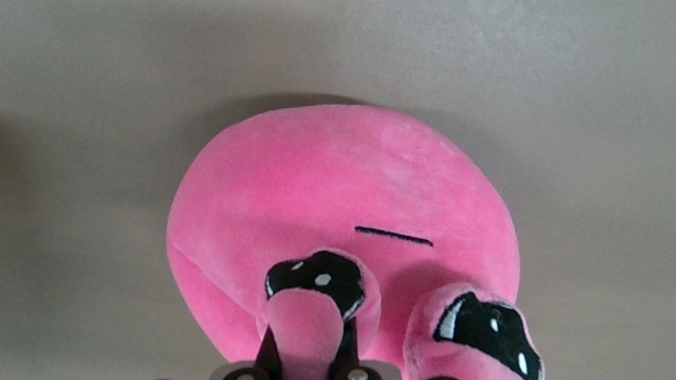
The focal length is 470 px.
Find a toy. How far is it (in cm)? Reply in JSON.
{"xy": [361, 188], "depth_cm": 19.6}
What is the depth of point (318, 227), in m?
0.186
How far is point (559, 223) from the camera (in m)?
0.321
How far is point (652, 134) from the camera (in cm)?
30.2
